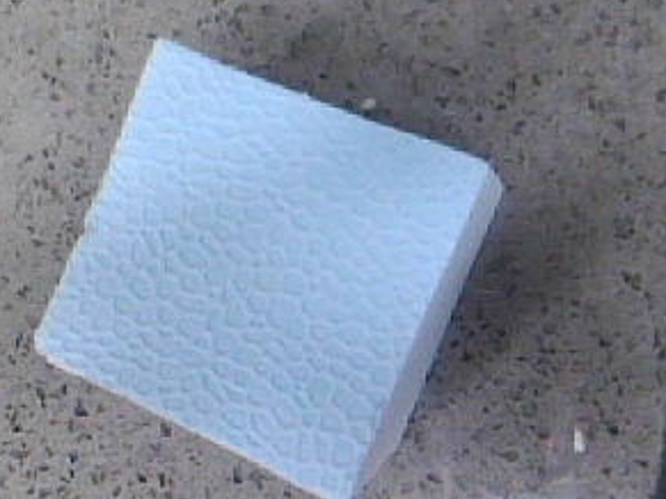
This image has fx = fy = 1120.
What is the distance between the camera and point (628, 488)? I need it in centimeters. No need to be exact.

23

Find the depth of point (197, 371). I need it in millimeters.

183

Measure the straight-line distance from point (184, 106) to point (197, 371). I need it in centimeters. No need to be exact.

4

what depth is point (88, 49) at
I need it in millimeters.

252

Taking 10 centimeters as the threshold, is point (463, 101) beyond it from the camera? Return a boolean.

True

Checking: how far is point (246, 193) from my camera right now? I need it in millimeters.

182

